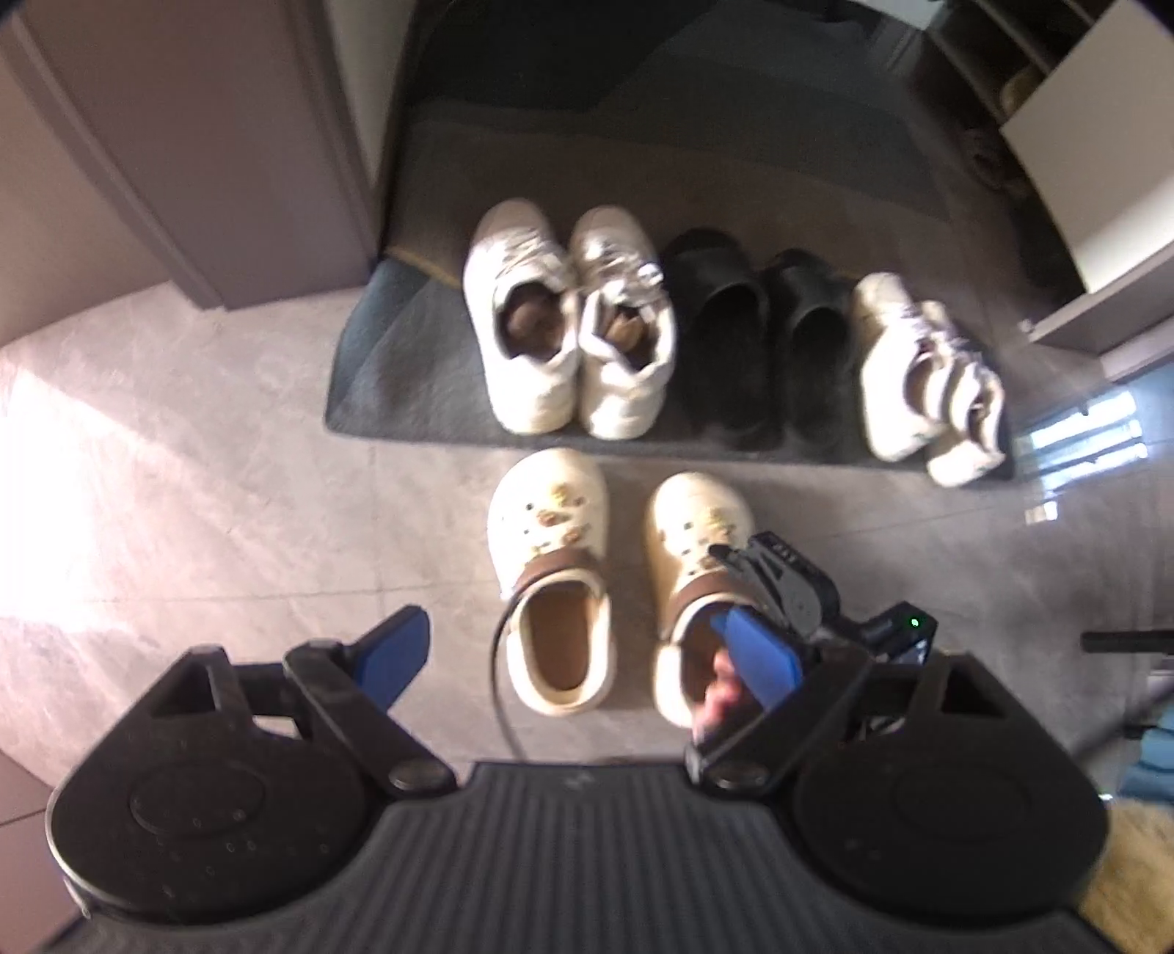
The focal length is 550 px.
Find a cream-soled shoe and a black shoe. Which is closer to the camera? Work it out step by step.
Cream-soled shoe: pixel (548, 508), depth ≈ 51.4 cm
Black shoe: pixel (715, 289), depth ≈ 57.2 cm
Compare the depths: 51.4 < 57.2
Answer: cream-soled shoe
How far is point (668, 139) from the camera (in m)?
0.71
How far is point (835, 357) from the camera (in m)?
0.61
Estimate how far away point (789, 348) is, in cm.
60.0
